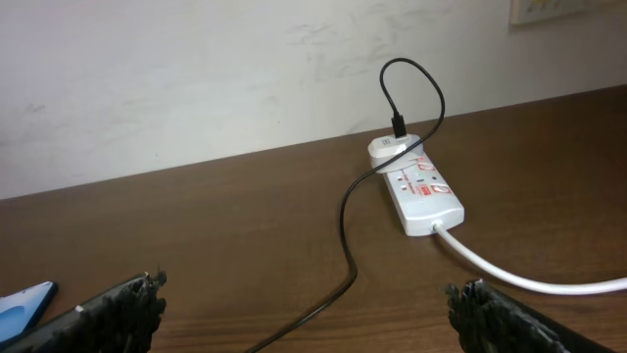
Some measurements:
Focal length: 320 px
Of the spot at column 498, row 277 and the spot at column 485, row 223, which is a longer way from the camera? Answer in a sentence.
The spot at column 485, row 223 is further away.
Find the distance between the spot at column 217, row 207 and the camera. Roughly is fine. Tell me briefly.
Maybe 50 cm.
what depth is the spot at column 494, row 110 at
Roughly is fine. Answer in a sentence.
The depth is 59 cm.
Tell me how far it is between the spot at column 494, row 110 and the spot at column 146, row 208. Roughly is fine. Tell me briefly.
Close to 65 cm.
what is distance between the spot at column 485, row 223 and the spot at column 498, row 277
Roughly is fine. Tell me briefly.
roughly 8 cm
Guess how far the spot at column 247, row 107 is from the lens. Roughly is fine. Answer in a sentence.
Its depth is about 61 cm.
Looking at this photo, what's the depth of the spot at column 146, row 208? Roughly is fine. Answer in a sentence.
The spot at column 146, row 208 sits about 54 cm away.
